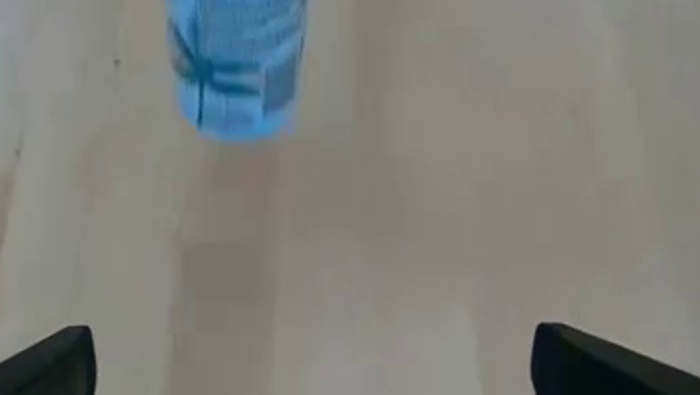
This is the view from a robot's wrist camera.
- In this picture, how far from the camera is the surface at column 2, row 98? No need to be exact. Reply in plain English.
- Looking through the camera, the surface at column 2, row 98 is about 0.34m away.
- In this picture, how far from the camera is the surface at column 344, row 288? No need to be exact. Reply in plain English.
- Looking through the camera, the surface at column 344, row 288 is about 0.30m away.
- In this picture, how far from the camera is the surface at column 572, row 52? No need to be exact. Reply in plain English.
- Looking through the camera, the surface at column 572, row 52 is about 0.37m away.
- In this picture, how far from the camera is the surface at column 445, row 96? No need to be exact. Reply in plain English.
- Looking through the camera, the surface at column 445, row 96 is about 0.35m away.
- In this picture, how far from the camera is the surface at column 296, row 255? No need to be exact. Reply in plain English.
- Looking through the camera, the surface at column 296, row 255 is about 0.30m away.
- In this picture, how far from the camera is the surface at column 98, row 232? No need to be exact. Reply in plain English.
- Looking through the camera, the surface at column 98, row 232 is about 0.30m away.
